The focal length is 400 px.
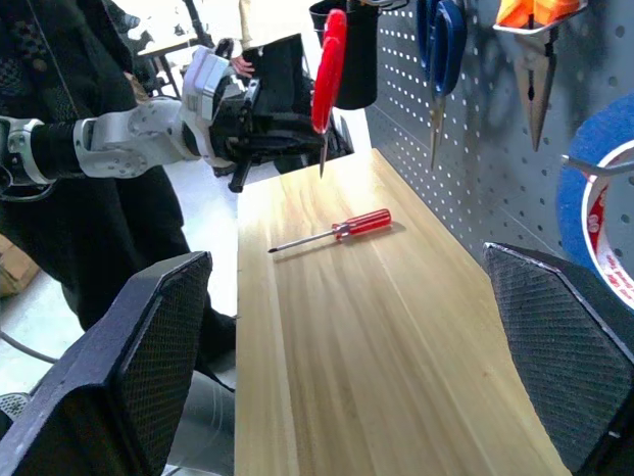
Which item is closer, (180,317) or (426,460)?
(180,317)

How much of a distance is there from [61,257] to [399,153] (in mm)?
642

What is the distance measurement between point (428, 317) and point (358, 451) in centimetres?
15.3

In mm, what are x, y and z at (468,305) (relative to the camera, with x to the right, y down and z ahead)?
(153, 69, 411)

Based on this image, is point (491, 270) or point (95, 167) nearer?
point (491, 270)

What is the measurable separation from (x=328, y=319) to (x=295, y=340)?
43mm

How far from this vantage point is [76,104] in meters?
0.598

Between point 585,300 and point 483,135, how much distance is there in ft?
1.033

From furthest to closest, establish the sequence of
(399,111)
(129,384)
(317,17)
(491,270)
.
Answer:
(399,111) → (317,17) → (491,270) → (129,384)

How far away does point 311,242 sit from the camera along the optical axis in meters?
0.584

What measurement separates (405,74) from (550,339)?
47.0cm

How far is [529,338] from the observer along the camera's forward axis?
0.084m

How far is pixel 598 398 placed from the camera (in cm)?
6.4

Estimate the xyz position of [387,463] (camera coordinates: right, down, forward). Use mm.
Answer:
(53, 170, 306)

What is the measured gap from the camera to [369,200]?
2.092 ft

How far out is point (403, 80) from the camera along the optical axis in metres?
0.506

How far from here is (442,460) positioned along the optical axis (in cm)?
29.6

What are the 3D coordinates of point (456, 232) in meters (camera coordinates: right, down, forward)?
(0.171, -0.007, 0.497)

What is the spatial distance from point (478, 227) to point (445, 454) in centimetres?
22.8

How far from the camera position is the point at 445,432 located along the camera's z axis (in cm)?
31.2

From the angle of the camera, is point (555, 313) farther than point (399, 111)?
No

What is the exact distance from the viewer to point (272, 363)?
42.0 cm

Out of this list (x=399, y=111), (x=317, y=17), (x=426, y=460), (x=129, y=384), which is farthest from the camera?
(x=399, y=111)
